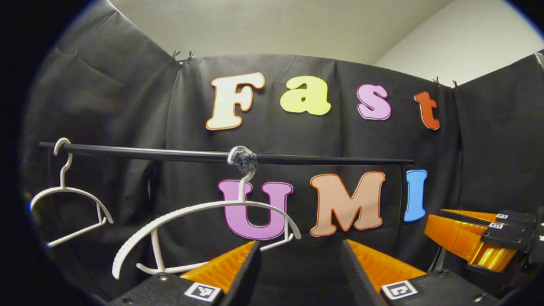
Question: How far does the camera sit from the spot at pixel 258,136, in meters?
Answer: 0.789 meters

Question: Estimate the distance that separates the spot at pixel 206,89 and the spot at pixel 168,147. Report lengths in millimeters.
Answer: 389 millimeters

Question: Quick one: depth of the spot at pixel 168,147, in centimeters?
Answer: 85.4 centimeters

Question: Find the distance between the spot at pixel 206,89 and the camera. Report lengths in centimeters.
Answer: 91.7 centimeters

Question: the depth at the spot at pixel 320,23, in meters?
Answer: 1.434 meters

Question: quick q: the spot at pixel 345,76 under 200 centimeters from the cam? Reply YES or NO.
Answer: YES

